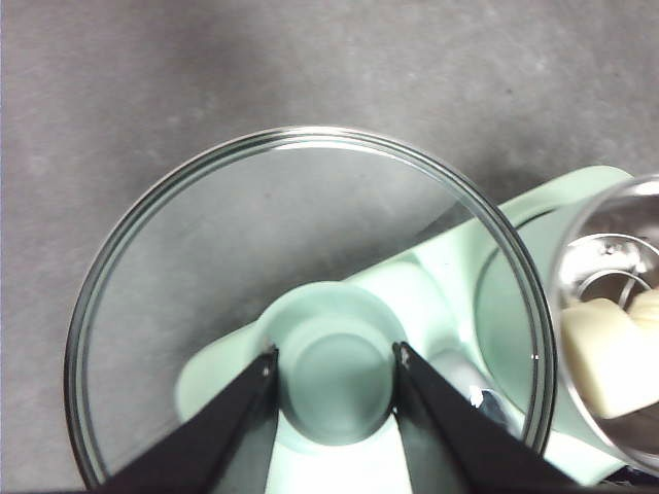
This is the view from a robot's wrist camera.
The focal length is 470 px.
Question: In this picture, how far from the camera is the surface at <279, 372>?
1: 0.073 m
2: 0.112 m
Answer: 2

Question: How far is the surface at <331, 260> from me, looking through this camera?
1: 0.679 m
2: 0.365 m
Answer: 2

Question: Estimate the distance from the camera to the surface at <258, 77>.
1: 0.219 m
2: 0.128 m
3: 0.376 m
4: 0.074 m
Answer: 3

